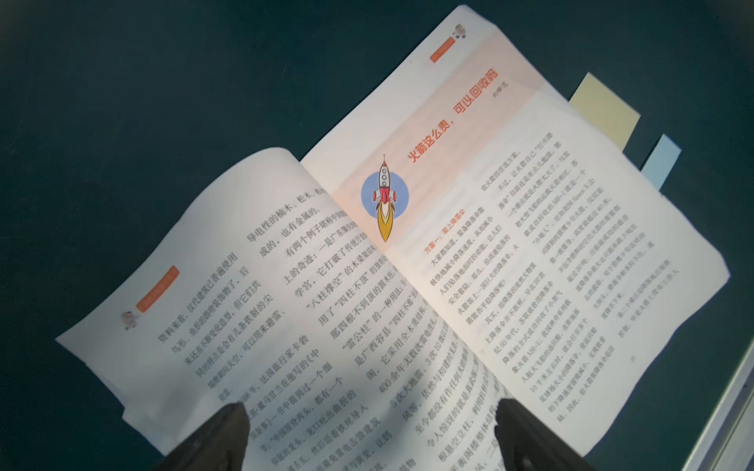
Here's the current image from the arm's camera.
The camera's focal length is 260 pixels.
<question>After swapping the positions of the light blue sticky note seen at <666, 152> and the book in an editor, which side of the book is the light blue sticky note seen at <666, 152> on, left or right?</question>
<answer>Left</answer>
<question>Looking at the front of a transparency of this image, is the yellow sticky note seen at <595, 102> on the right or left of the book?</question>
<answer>Right</answer>
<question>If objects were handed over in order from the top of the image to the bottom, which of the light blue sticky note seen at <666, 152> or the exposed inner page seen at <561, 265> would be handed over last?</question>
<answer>The exposed inner page</answer>
